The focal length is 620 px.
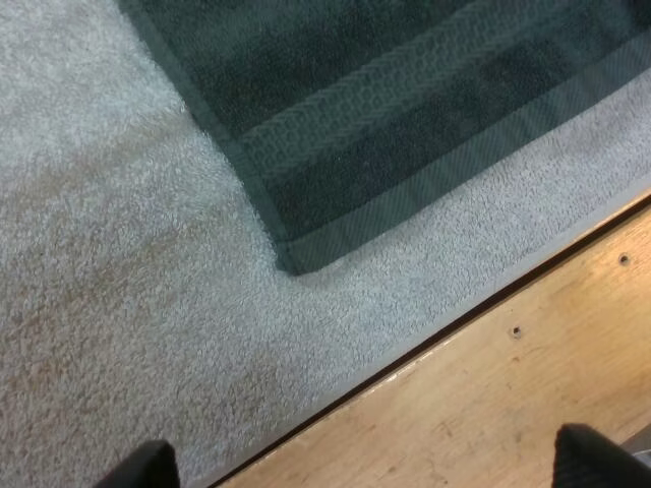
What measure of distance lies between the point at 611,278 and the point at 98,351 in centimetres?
26.1

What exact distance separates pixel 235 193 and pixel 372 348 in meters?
0.102

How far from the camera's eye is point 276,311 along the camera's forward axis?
29.9cm

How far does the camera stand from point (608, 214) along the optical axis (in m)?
0.329

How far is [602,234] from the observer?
12.98 inches

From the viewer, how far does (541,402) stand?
0.329 metres

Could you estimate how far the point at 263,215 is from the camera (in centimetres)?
29.2

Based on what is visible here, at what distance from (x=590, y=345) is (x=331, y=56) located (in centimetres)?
20.1

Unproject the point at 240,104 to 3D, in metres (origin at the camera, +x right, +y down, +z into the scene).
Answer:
(-0.046, -0.070, 0.286)

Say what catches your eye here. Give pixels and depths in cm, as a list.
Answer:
- wooden table [529,386]: 32.7 cm

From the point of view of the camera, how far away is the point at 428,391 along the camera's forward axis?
0.317 metres

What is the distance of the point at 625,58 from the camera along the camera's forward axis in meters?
0.322

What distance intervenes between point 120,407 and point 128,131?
12.7 centimetres

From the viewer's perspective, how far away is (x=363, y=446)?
0.312 m

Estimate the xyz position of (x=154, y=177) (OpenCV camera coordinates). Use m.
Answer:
(-0.084, -0.035, 0.283)
